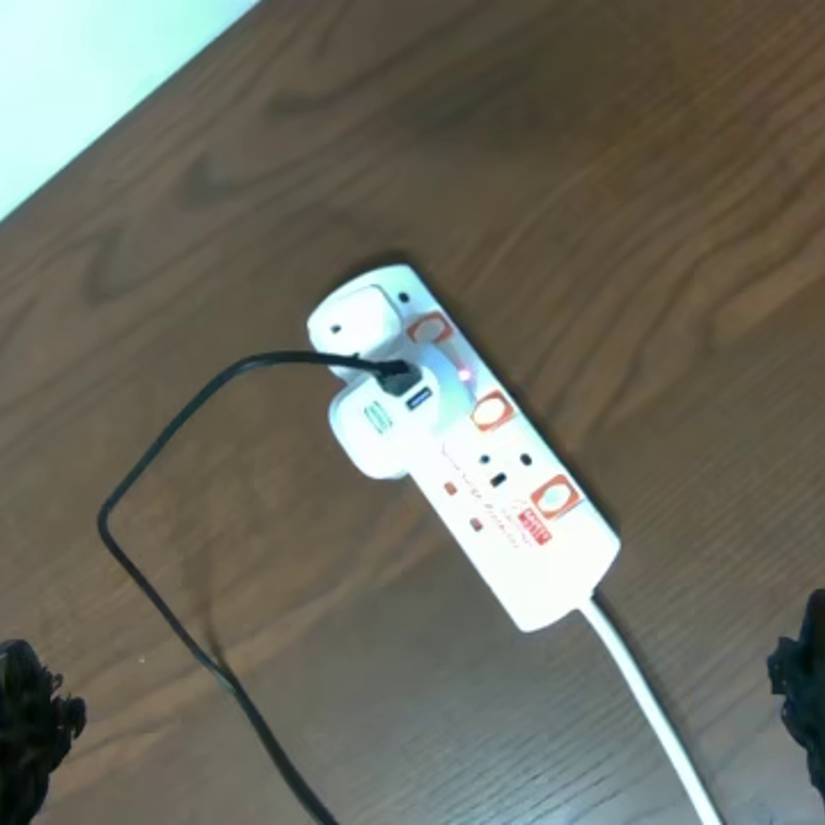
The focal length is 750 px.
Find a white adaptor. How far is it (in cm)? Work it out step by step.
Location: (443, 431)
Opposite edges: (331, 297), (572, 611)
Size in pixels = sqrt((572 - 331)**2 + (611 - 297)**2) = 396 px
Actual size ~ 20.6 cm
Depth = focal length * actual size / size in pixels = 750 * 20.6 / 396 = 39.0 cm
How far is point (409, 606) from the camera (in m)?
0.403
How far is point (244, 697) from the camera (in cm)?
41.8
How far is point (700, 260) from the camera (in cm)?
39.0
